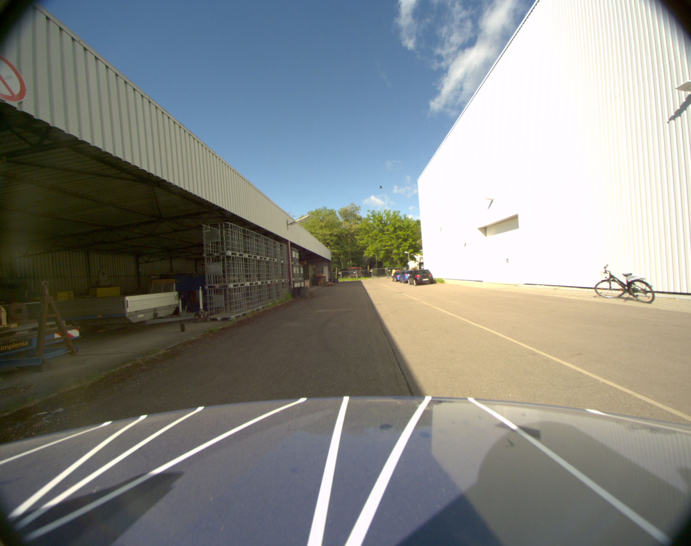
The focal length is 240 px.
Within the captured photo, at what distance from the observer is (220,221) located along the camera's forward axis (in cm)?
1506

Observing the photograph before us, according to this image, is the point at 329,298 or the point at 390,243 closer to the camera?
the point at 329,298

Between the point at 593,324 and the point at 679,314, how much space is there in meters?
2.20

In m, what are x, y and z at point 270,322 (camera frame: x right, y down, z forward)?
(-2.77, 1.71, 8.81)

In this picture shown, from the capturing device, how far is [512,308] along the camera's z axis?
883 centimetres

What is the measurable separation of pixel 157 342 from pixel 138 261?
19222 millimetres

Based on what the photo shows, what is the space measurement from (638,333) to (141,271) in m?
28.9

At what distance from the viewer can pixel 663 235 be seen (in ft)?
25.5

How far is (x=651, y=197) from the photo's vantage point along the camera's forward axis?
805 cm

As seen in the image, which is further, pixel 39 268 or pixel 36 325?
pixel 39 268

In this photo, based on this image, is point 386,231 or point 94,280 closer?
point 94,280

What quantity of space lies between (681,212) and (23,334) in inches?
647

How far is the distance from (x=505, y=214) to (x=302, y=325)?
15136 mm

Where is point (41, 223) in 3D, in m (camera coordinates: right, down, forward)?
(-13.81, -2.38, 10.98)

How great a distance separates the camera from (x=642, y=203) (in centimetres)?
826

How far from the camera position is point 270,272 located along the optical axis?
42.3ft

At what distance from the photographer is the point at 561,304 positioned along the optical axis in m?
8.61

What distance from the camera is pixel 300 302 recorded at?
14.7 metres

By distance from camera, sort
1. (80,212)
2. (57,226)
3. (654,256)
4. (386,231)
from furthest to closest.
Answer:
(386,231), (57,226), (80,212), (654,256)

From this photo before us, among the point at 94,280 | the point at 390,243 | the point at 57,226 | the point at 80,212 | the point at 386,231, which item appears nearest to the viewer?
the point at 80,212

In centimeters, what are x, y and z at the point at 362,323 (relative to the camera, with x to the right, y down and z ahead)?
(50, 155, 787)

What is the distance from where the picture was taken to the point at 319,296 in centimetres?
1831

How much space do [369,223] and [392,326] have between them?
1819 inches
